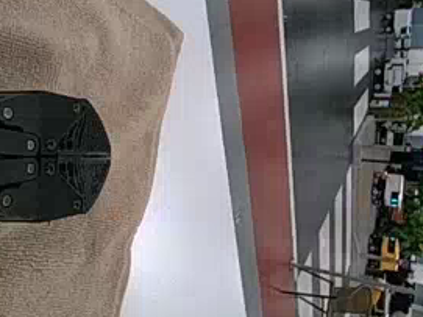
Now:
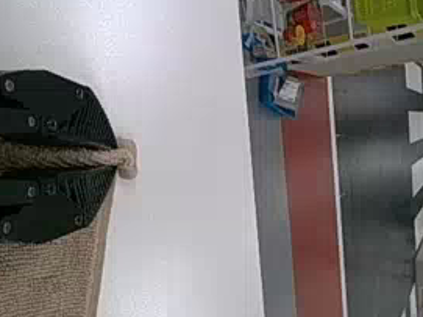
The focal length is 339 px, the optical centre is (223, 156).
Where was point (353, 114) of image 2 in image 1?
[302, 1]
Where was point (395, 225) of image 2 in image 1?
[337, 113]
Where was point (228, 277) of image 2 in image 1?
[178, 9]
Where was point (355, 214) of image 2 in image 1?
[300, 99]
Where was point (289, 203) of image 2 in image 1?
[238, 85]
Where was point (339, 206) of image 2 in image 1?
[286, 91]
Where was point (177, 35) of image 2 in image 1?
out of view
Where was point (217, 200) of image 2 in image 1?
out of view
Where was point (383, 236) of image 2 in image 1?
[325, 121]
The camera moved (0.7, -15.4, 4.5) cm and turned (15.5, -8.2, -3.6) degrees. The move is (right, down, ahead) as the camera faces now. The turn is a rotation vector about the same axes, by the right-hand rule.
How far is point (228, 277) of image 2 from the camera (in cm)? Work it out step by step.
Match in image 1: (178, 9)
Lens distortion: small
With the camera's turn undone = (178, 9) rotated by (-15.5, 8.2, 3.6) degrees = (234, 109)
Shift in y = 109 - 277 = -168 px
Pixels from centre = 109 - 156 = -47 px
Depth = (focal length * move down - pixels from centre * move ahead) / shift = (339 * (-15.4) - (-47) * 4.5) / (-168) = (-5220.6 - (-211.5)) / (-168) = -5009.1 / (-168) = 29.8 cm
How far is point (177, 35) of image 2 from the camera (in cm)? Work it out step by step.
Match in image 1: out of view, so can't triangulate
Depth ~ 25.6 cm
